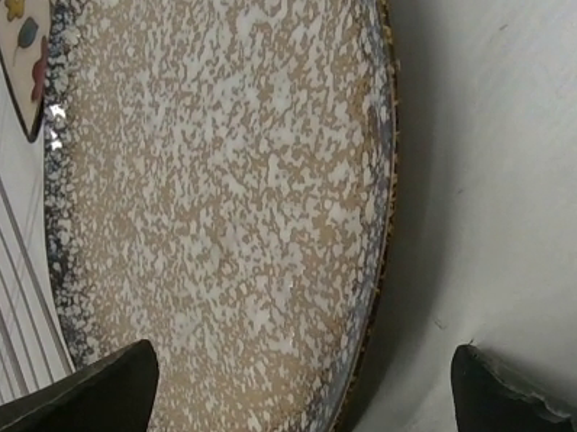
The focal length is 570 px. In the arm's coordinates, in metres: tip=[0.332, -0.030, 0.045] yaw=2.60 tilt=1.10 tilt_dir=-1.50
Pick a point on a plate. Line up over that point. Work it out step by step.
Plate: at (219, 90)
Spot straight below the gripper: (348, 352)
Offset right in the picture ~ -0.076 m
Offset up in the picture ~ 0.089 m
Picture right, in the arm's axes = (cos(yaw), sin(yaw)) = (cos(2.60), sin(2.60)) = (-0.857, 0.516)
Picture up, in the arm's axes = (-sin(yaw), cos(yaw)) = (-0.516, -0.857)
Move = offset right * picture right + offset up * picture up = -0.076 * (-0.857, 0.516) + 0.089 * (-0.516, -0.857) = (0.019, -0.115) m
Goal = tip + move = (0.332, -0.030) + (0.019, -0.115) = (0.351, -0.145) m
Distance to move = sqrt(0.019**2 + (-0.115)**2) = 0.117 m
Lined up before the move (within 0.02 m)? 0.117 >= 0.02, so no
